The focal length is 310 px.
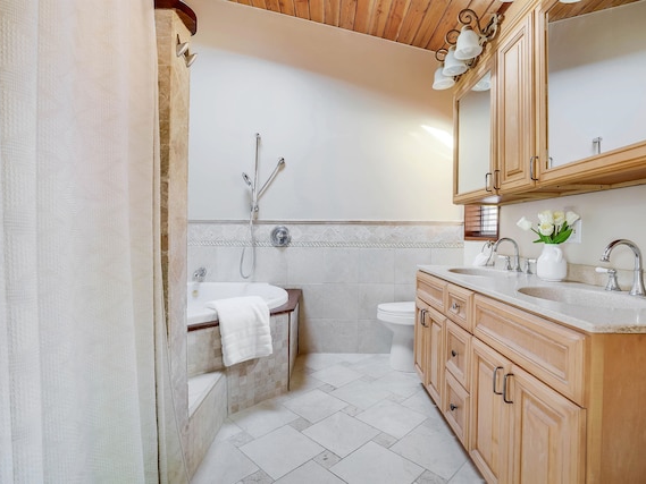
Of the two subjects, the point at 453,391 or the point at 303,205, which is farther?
the point at 303,205

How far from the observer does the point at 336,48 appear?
9.09 ft

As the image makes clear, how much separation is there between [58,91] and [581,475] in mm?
1478

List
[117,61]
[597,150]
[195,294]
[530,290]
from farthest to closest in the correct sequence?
[195,294] → [530,290] → [597,150] → [117,61]

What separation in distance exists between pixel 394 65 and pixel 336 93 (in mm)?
584

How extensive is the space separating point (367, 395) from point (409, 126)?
7.27 feet

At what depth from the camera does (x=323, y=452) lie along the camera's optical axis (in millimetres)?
1509

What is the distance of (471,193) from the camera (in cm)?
204

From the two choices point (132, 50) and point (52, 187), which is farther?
point (132, 50)

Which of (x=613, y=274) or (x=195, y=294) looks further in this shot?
(x=195, y=294)

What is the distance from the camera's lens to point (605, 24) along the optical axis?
3.91ft

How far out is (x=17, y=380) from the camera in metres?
0.49

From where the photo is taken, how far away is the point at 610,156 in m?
1.08

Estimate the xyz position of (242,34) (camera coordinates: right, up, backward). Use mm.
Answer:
(-703, 1826, -2771)

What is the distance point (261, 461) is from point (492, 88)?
2.31 meters

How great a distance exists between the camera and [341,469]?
4.59ft

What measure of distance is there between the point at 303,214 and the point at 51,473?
2.31 meters

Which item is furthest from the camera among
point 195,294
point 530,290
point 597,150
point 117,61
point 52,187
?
point 195,294

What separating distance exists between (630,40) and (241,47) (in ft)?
8.75

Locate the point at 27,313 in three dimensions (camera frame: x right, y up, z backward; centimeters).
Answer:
(-46, -11, -50)

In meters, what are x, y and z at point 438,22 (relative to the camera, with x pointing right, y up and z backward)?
(0.91, 1.72, -2.42)

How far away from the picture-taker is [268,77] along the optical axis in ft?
9.10

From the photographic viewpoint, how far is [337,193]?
2.78m
